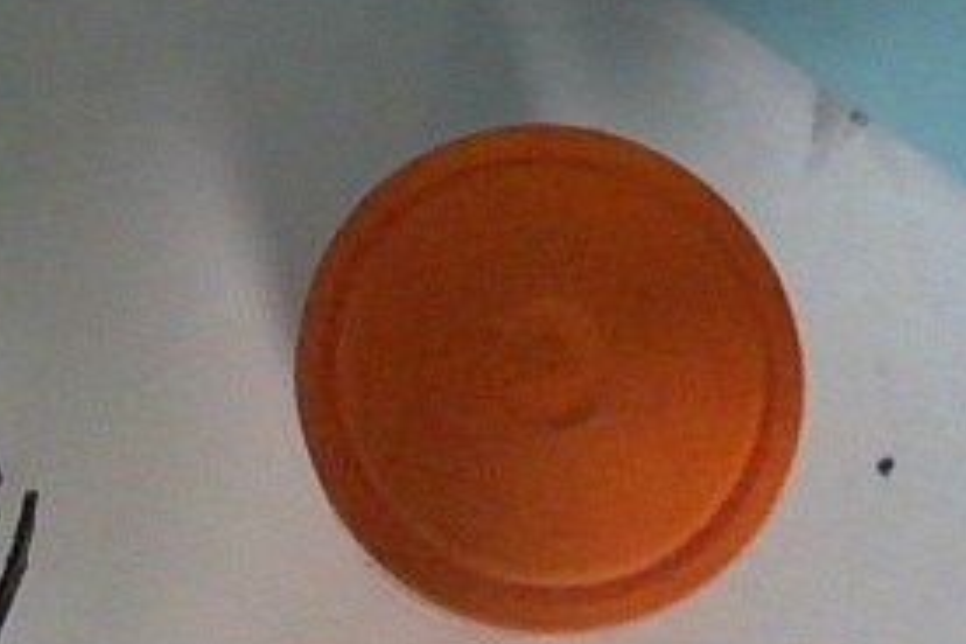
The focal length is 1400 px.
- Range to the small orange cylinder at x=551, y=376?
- 12.5 cm or so.
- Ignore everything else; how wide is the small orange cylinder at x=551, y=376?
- That'd be about 4.5 cm.
